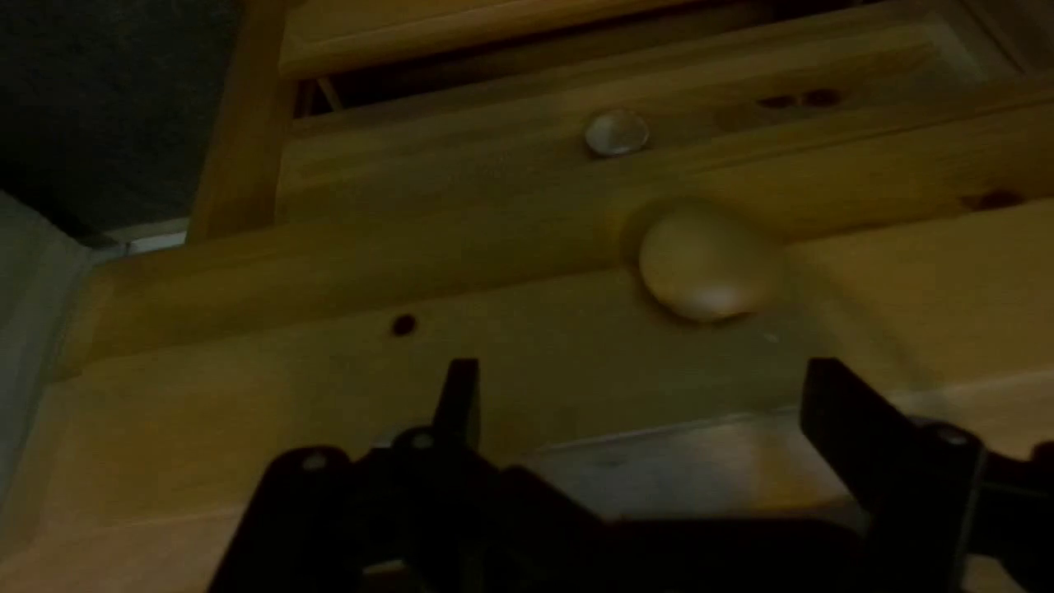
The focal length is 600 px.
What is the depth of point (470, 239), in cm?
24.3
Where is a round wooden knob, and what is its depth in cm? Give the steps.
Location: (708, 264)
Opposite edges: (639, 258), (775, 275)
Apparent size = √((775 - 639)² + (275 - 258)²) = 137 px
Real size ≈ 4.5 cm
Distance = focal length · real size / apparent size = 600 · 4.5 / 137 = 19.7 cm
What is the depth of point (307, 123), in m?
0.51
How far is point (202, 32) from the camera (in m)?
0.77
